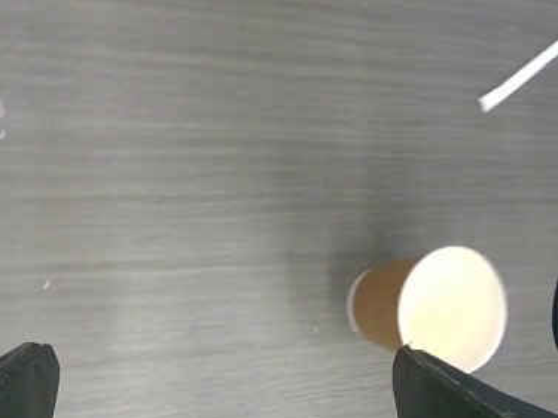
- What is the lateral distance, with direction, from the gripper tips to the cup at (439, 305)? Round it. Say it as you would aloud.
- Right fourteen centimetres.
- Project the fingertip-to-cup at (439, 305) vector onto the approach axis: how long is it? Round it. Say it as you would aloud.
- Sixteen centimetres.
